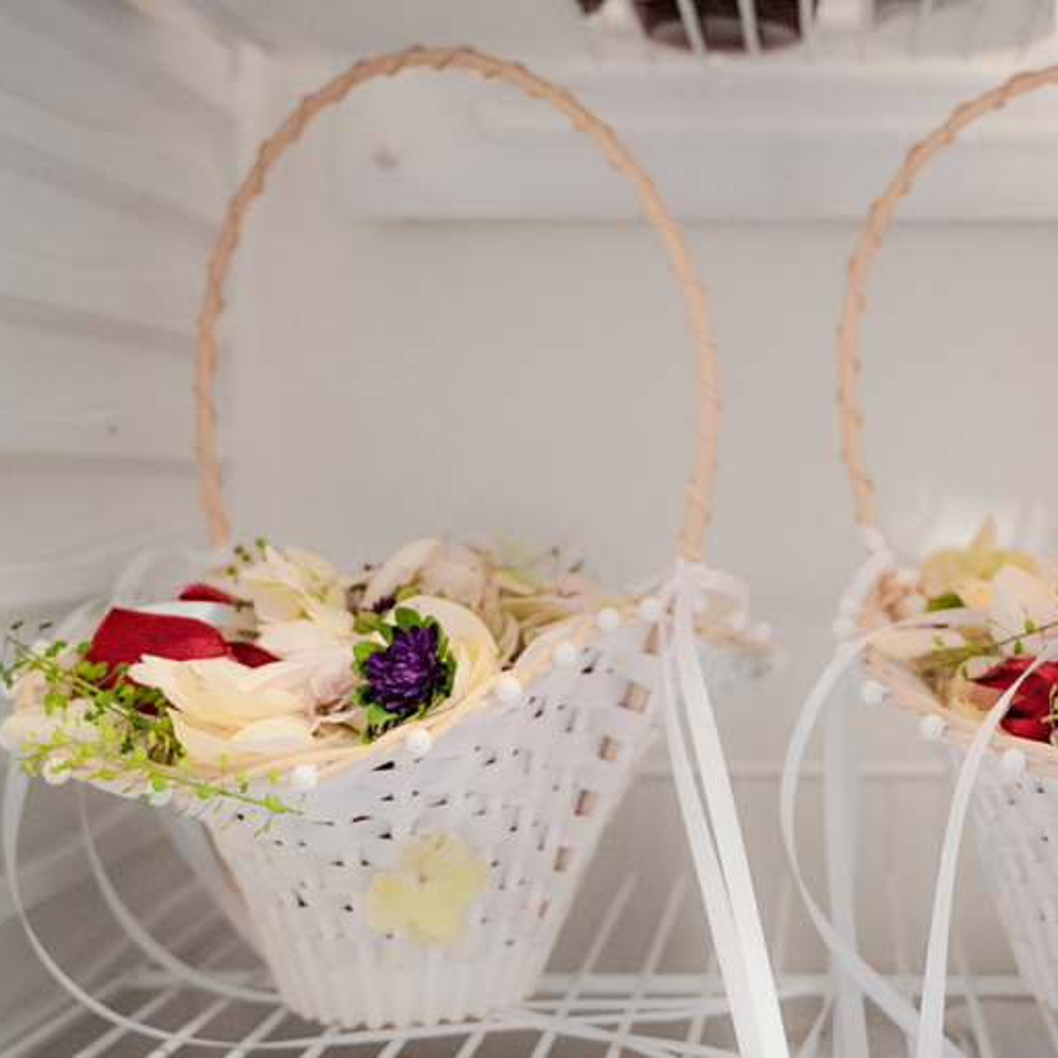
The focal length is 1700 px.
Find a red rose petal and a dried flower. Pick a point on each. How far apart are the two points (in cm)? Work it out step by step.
Red rose petal: pixel (166, 641), depth ≈ 50.3 cm
Dried flower: pixel (428, 891), depth ≈ 50.4 cm
Difference across the image ≈ 10.7 cm
Depth difference = 50.4 − 50.3 = 0.1 cm
Straight-line distance = √(difference across the image² + depth difference²) = √(10.7² + 0.1²) = 10.7 cm
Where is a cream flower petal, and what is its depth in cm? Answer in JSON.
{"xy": [224, 687], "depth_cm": 47.7}
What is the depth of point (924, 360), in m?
0.749
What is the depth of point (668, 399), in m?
0.754
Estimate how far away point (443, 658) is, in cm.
49.0
